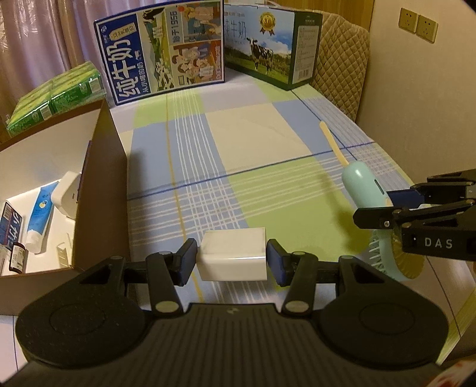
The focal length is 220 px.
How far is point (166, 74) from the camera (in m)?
0.453
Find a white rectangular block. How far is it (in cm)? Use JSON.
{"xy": [228, 254], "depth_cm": 14.5}
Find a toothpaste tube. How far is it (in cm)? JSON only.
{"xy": [43, 206], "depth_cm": 26.5}
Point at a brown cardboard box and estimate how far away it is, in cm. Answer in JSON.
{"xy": [78, 140], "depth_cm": 27.9}
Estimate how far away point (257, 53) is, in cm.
48.3
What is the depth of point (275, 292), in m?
0.210
